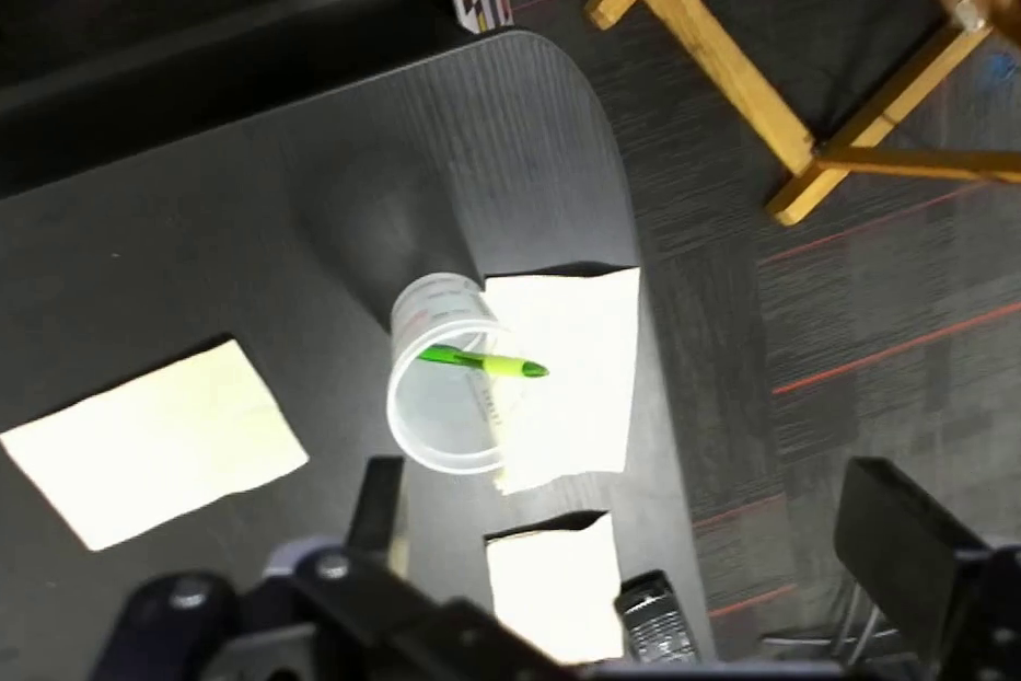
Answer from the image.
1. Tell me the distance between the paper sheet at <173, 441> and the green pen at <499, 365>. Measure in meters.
0.239 m.
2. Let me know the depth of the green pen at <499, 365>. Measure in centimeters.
44.7 cm.
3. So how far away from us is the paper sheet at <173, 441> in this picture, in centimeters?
53.9 cm.
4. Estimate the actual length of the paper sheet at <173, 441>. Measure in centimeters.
16.8 cm.
